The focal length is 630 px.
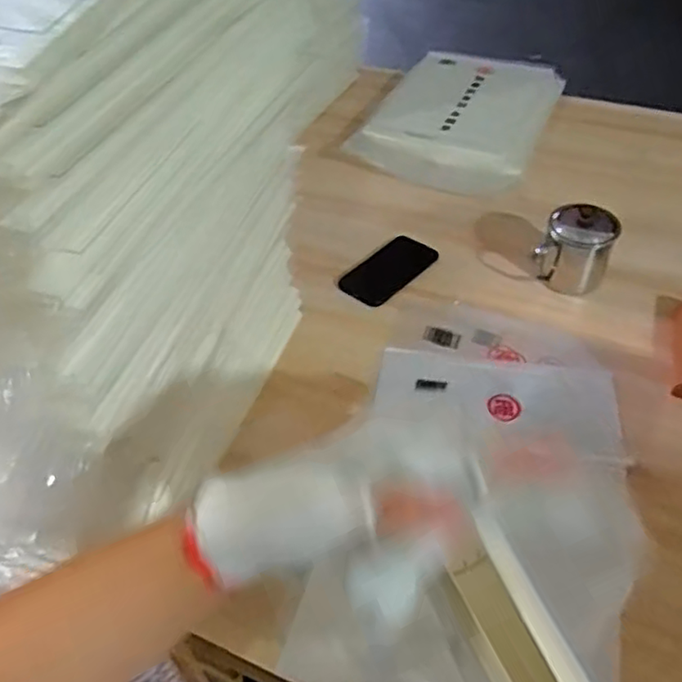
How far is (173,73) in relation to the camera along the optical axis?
0.351 metres

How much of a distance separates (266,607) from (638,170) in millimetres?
896

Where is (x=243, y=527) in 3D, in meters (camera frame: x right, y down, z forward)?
(-0.045, 0.085, 0.291)

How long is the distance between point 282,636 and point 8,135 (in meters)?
0.486

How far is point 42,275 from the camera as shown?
0.997ft

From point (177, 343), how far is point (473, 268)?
544mm

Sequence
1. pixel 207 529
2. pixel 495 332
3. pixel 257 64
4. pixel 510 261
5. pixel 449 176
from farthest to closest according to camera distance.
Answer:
pixel 449 176, pixel 510 261, pixel 495 332, pixel 257 64, pixel 207 529

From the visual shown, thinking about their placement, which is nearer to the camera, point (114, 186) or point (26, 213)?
point (26, 213)

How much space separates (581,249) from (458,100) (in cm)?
47.6

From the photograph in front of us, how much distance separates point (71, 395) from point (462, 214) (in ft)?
2.474

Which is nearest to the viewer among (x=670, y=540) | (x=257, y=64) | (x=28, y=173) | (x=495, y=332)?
(x=28, y=173)

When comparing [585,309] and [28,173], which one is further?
[585,309]

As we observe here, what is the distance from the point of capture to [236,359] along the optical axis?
2.180ft

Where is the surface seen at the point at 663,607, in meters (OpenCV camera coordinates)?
(0.292, 0.242, 0.574)

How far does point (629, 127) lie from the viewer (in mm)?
1122

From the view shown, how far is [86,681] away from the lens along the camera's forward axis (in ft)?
1.138

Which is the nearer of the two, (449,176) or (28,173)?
(28,173)

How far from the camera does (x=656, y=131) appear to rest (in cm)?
110.5

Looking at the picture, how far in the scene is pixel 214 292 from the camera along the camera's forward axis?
542 millimetres

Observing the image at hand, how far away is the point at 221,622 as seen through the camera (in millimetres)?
545

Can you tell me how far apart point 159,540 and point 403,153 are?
0.896 meters

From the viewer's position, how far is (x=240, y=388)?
711mm

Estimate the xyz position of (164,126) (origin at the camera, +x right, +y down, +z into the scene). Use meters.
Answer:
(-0.102, -0.124, 0.365)
